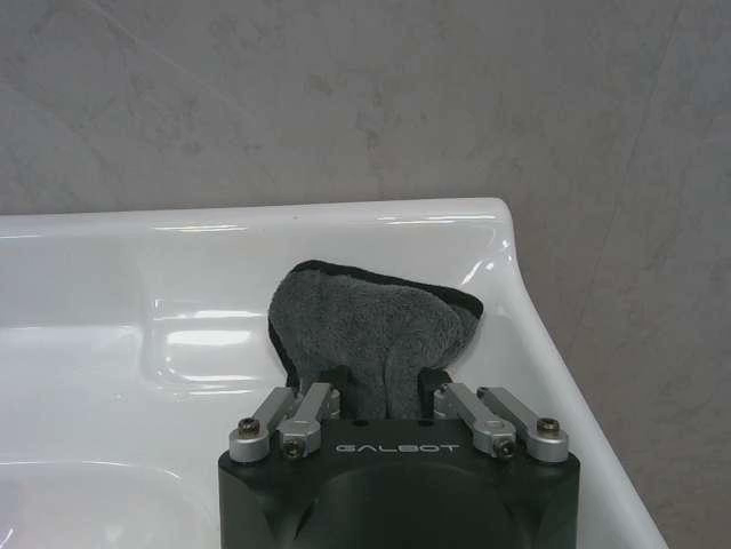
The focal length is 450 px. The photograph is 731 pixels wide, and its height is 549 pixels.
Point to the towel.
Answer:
(371, 326)

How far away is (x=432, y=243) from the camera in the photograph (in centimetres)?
25.7

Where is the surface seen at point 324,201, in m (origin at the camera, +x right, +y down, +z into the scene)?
(-0.022, -0.046, 0.275)

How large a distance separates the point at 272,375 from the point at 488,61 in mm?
203

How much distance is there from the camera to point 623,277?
0.32 metres

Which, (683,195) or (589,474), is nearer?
(589,474)

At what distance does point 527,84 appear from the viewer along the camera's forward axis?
0.24 metres

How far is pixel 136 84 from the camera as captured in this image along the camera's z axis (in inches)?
9.16

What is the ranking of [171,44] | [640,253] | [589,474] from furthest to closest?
1. [640,253]
2. [171,44]
3. [589,474]

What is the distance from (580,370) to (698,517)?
0.33 meters

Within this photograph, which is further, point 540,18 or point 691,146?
point 691,146

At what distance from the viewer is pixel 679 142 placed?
263 mm

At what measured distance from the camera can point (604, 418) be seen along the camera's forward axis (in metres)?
0.41

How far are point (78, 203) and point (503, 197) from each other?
260mm

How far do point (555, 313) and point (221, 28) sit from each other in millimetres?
288

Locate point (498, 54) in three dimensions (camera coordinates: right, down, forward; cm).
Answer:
(7.2, -11.7, 23.3)

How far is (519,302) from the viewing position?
0.23 meters

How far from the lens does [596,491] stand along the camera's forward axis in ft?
0.50
